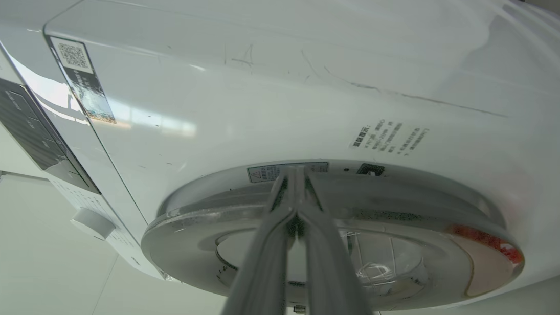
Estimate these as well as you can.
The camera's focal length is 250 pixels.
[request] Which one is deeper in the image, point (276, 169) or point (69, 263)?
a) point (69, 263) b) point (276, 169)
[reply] a) point (69, 263)
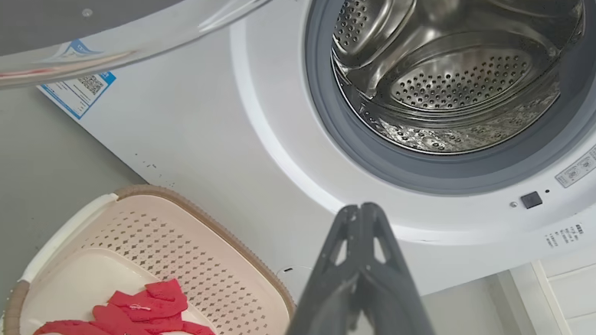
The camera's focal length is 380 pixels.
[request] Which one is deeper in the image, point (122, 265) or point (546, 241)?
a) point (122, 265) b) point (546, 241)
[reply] a) point (122, 265)
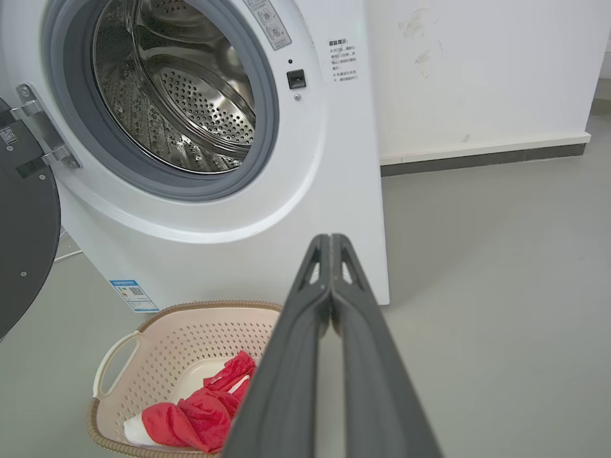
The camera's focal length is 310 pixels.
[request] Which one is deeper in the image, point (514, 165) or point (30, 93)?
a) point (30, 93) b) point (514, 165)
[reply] b) point (514, 165)
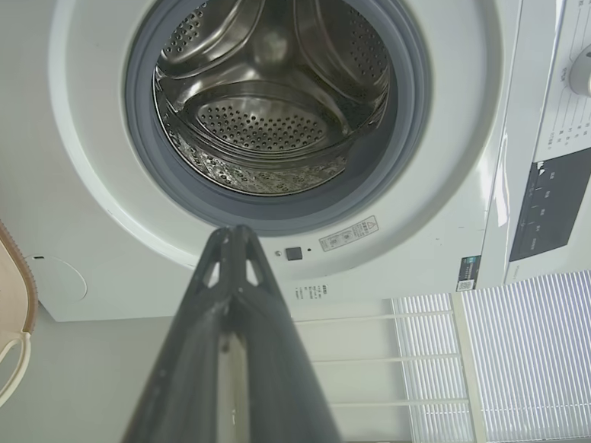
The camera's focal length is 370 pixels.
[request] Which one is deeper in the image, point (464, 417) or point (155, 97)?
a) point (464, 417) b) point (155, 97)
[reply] a) point (464, 417)
